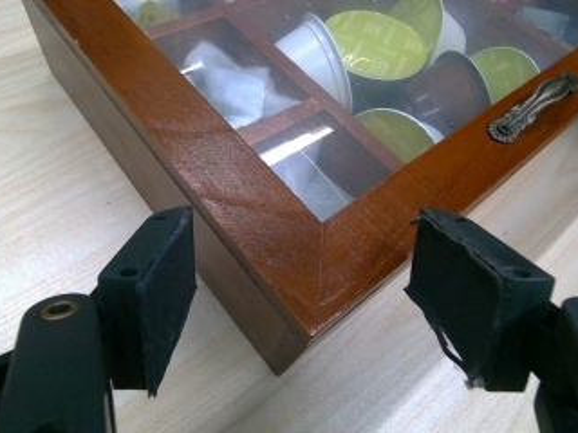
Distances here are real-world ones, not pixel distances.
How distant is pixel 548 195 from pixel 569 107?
0.245 ft

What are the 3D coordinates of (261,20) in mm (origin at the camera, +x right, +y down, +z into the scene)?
(-12, -86, 172)

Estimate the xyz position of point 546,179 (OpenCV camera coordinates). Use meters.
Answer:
(0.142, -0.020, 0.221)

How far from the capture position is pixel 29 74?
0.651 feet

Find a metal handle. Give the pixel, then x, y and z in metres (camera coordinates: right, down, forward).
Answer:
(535,107), at (0.090, -0.040, 0.147)

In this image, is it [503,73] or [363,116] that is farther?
[503,73]

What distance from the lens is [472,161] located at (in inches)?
5.16

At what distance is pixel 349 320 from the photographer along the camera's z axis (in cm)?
16.0

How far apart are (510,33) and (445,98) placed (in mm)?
66

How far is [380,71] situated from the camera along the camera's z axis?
0.179m

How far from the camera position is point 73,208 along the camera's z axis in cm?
16.3

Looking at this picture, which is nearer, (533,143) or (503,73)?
(533,143)

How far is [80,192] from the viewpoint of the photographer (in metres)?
0.168

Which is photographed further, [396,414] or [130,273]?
[396,414]

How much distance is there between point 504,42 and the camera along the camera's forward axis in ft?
0.639

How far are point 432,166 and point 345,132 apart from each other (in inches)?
1.33

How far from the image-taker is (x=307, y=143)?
141 millimetres

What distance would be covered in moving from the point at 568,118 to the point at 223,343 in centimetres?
15.5
